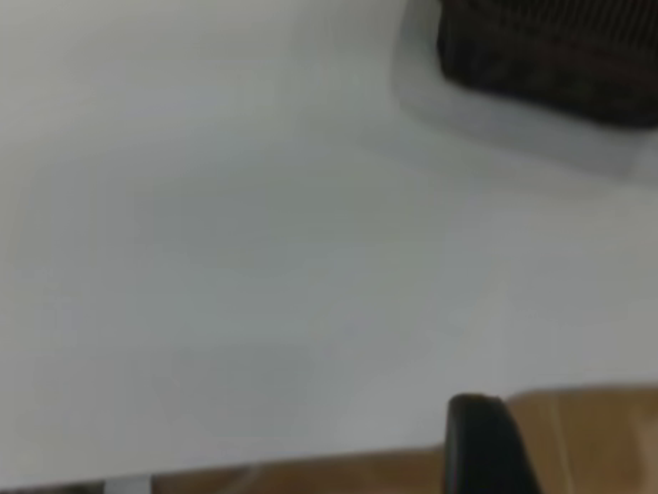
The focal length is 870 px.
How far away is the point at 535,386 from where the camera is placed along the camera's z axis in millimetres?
473

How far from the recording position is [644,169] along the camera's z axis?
517 mm

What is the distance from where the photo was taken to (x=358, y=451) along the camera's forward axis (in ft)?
1.503

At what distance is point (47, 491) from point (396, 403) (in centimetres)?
18.9

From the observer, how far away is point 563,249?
1.635 ft

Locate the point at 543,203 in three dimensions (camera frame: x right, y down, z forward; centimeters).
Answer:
(12.3, -2.5, 50.6)

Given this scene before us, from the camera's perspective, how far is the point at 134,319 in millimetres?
470

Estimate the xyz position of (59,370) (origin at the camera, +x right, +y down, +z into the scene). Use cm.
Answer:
(-14.2, 6.5, 46.0)

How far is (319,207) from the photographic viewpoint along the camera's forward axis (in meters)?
0.496

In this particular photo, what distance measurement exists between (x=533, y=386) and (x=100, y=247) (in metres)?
0.247

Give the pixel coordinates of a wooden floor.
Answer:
(651, 474)

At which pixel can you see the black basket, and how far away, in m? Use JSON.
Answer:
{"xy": [608, 4], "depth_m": 0.523}

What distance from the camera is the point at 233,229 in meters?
0.489

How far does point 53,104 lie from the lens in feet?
1.657

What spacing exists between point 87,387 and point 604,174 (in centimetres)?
31.4

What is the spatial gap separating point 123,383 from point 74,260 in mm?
74
